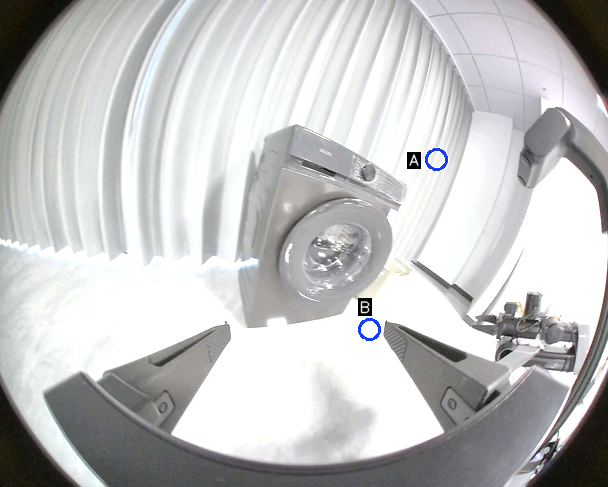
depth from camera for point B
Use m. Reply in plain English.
Roughly 0.935 m.

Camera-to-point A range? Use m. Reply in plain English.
About 1.470 m.

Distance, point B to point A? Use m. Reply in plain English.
The distance is about 1.992 m.

